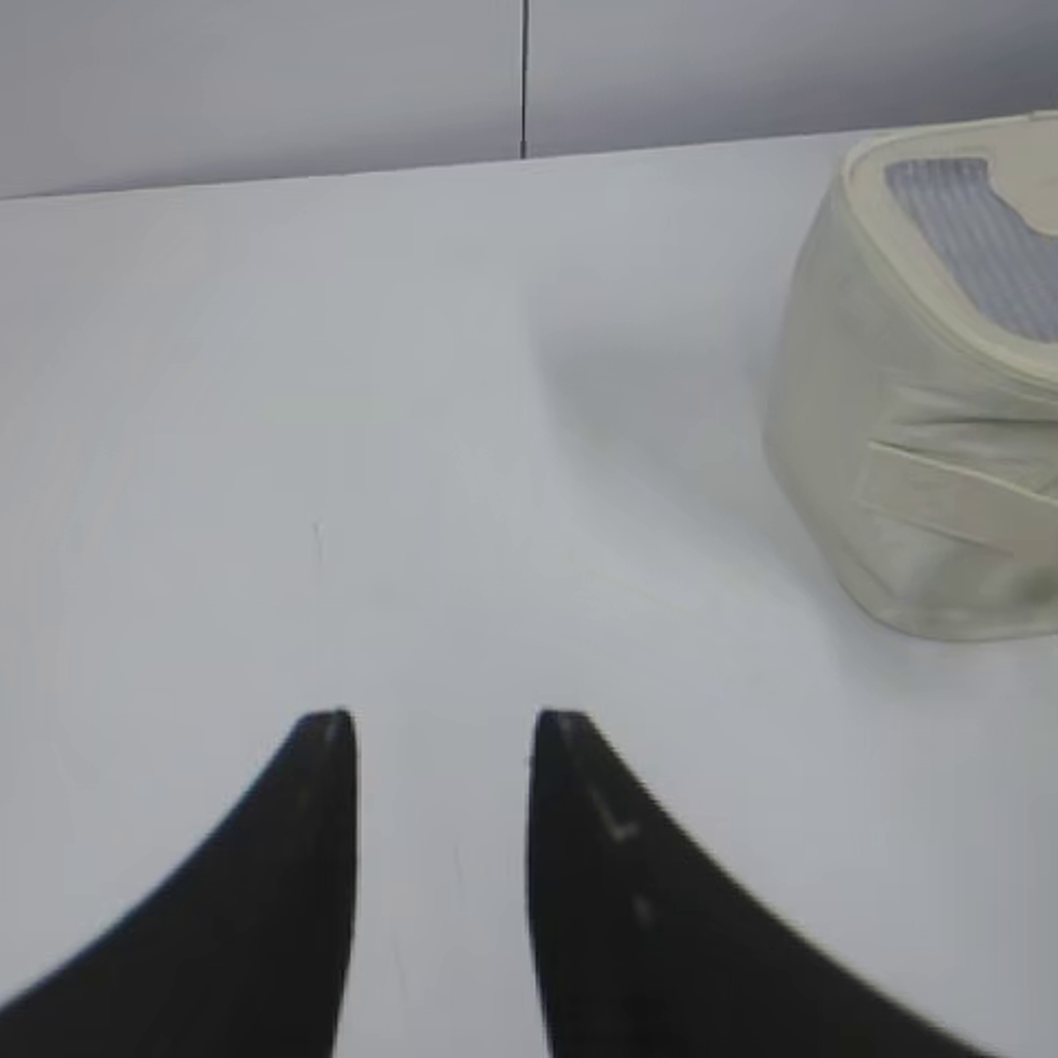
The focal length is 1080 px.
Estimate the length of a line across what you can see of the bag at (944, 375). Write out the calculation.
Real span ≈ 19.6 cm
Edge pixels: (944, 126), (944, 638)
Apparent span = 638 - 126 = 512 px
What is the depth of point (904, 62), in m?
0.714
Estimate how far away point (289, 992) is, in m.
0.075
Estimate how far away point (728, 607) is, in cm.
43.9
